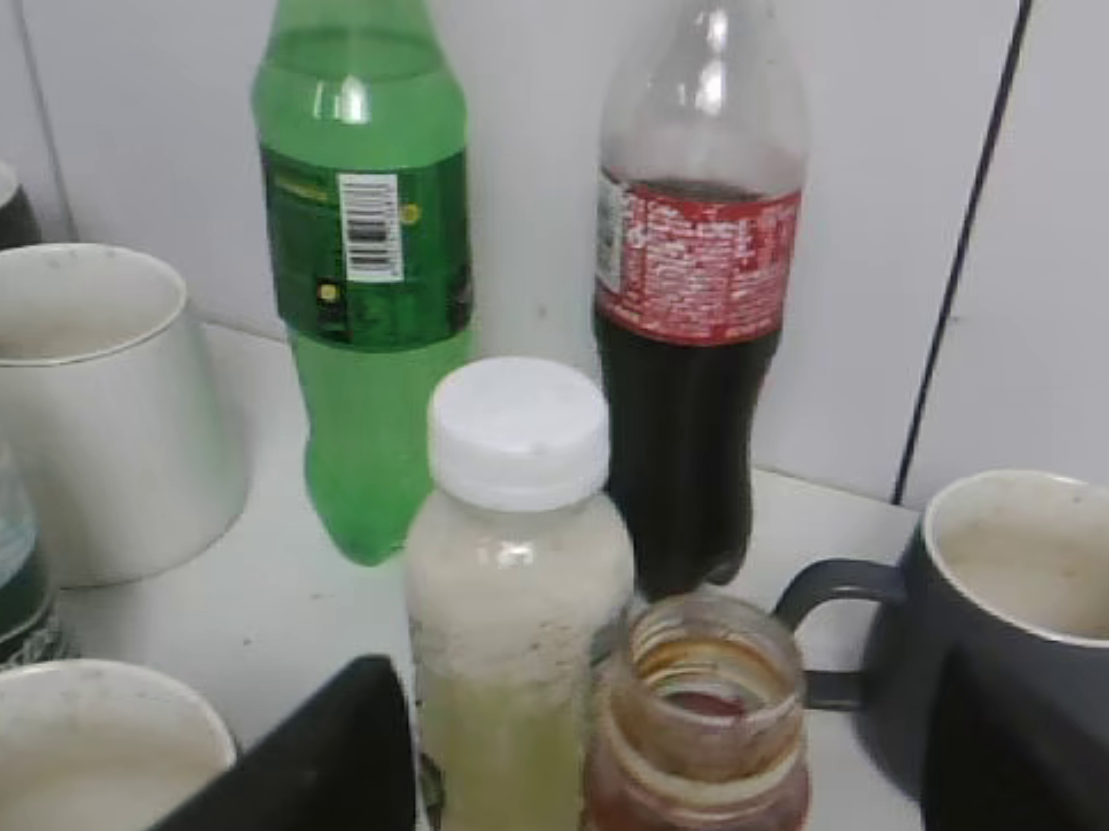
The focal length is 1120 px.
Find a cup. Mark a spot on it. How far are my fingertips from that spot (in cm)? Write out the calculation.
Where the fingertips would meet: pixel (678, 745), depth ≈ 12.1 cm
Cup: pixel (157, 476), depth ≈ 37.4 cm
Ahead = object depth - fingertip depth = 37.4 - 12.1 = 25.3 cm
Right of the fingertips ≈ -17.4 cm
Down from the fingertips ≈ -3.6 cm
Distance = √(ahead² + right² + down²) = √(25.3² + (-17.4)² + (-3.6)²) = 30.9 cm
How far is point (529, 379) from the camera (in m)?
0.248
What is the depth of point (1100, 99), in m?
0.345
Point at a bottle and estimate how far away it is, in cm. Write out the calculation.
Location: (359, 102)
Edges: (276, 284), (469, 277)
Span in pixels = √((469 - 276)² + (284 - 277)²) = 193 px
True span ≈ 5.6 cm
Distance = focal length · true span / span in pixels = 1120 · 5.6 / 193 = 32.5 cm
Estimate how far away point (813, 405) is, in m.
0.443
